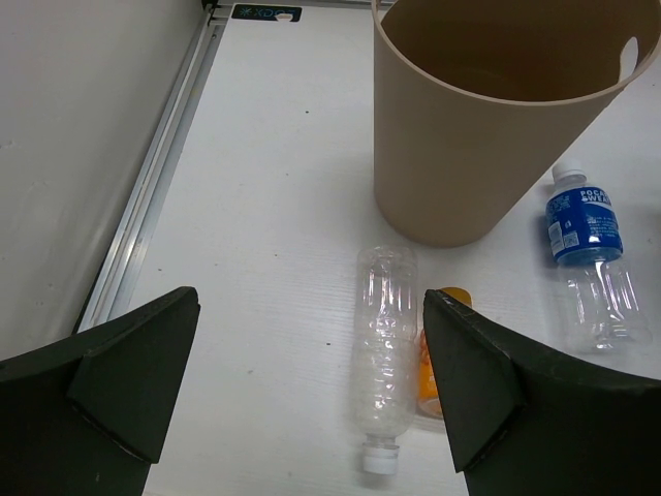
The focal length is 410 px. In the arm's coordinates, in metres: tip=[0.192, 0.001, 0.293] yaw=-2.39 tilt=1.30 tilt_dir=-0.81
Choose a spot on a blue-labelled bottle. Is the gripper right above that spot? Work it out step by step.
Blue-labelled bottle: pixel (606, 320)
Going straight down, the gripper lands at: (324, 383)
Offset right in the picture ~ 0.298 m
Offset up in the picture ~ 0.062 m
Picture right, in the arm's axes = (cos(yaw), sin(yaw)) = (cos(-2.39), sin(-2.39)) = (-0.731, -0.683)
Picture up, in the arm's axes = (-sin(yaw), cos(yaw)) = (0.683, -0.731)
Move = offset right * picture right + offset up * picture up = 0.298 * (-0.731, -0.683) + 0.062 * (0.683, -0.731) = (-0.175, -0.249) m
Goal = tip + move = (0.192, 0.001) + (-0.175, -0.249) = (0.017, -0.248) m
Distance to move = sqrt((-0.175)**2 + (-0.249)**2) = 0.304 m
Lined up (within 0.02 m)? 0.304 >= 0.02, so no
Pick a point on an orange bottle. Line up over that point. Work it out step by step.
Orange bottle: pixel (428, 393)
Going straight down, the gripper lands at: (324, 383)
Offset right in the picture ~ 0.093 m
Offset up in the picture ~ -0.015 m
Picture right, in the arm's axes = (cos(yaw), sin(yaw)) = (cos(-2.39), sin(-2.39)) = (-0.731, -0.683)
Picture up, in the arm's axes = (-sin(yaw), cos(yaw)) = (0.683, -0.731)
Move = offset right * picture right + offset up * picture up = 0.093 * (-0.731, -0.683) + (-0.015) * (0.683, -0.731) = (-0.078, -0.053) m
Goal = tip + move = (0.192, 0.001) + (-0.078, -0.053) = (0.114, -0.052) m
Distance to move = sqrt((-0.078)**2 + (-0.053)**2) = 0.094 m
Lined up already (within 0.02 m)? 0.094 >= 0.02, so no
